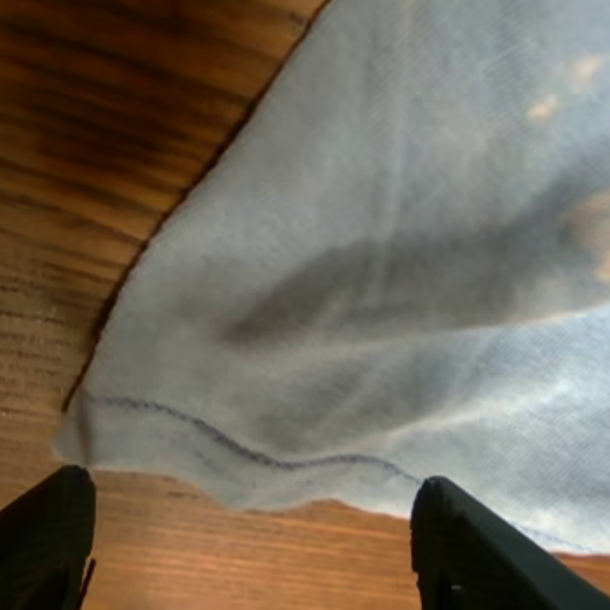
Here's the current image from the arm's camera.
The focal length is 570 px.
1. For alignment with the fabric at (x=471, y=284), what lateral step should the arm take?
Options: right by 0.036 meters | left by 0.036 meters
right by 0.036 meters
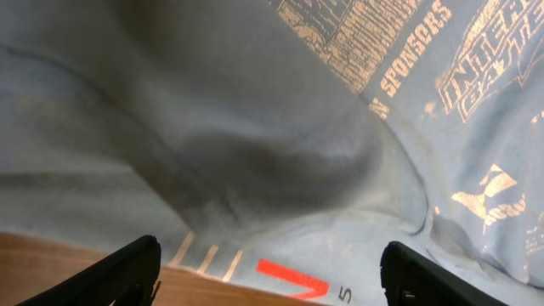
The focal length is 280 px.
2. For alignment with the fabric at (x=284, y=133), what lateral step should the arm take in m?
Right by 0.006 meters
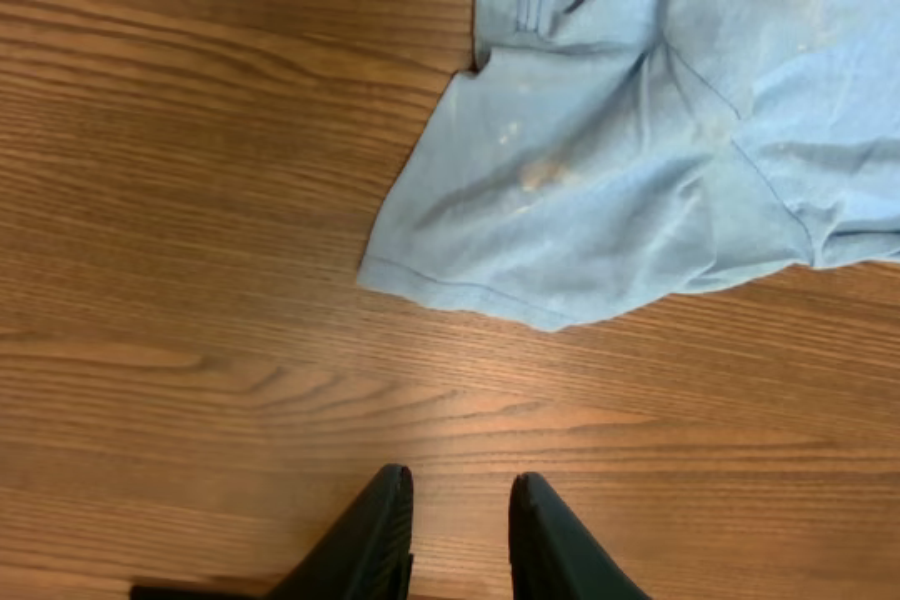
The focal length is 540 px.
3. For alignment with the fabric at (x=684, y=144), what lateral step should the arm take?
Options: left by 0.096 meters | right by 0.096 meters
right by 0.096 meters
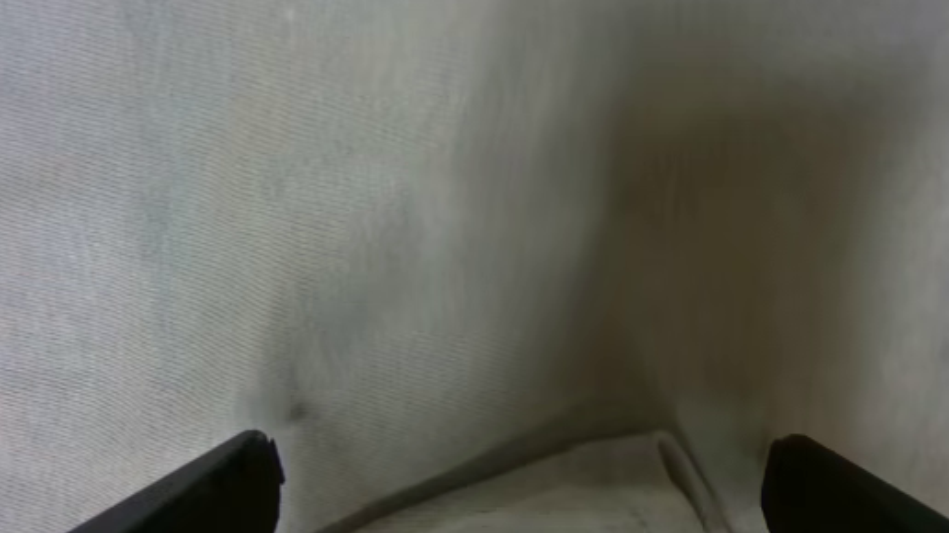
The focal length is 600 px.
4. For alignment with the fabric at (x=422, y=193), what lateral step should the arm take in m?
Left by 0.017 meters
